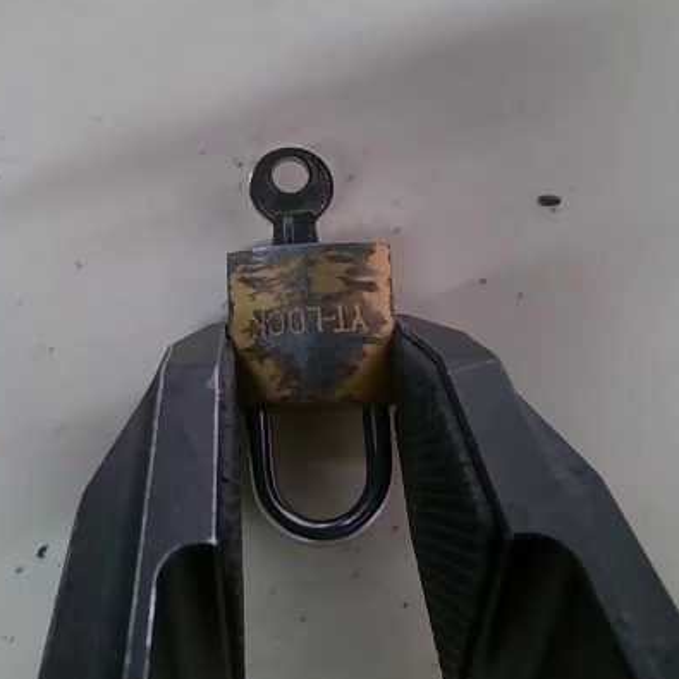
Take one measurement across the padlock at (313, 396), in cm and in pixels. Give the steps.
True size ≈ 5.8 cm
Opposite edges: (306, 149), (318, 543)
Size in pixels = √((318 - 306)² + (543 - 149)²) = 394 px
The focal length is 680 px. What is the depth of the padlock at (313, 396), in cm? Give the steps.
Depth = focal length × true size / size in pixels = 680 × 5.8 / 394 = 10.0 cm
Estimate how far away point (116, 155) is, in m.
0.12
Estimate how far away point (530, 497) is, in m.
0.06
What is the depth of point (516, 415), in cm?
7.0
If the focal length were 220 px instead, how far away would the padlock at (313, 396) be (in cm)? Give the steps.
Depth = focal length × true size / size in pixels = 220 × 5.8 / 394 = 3.2 cm
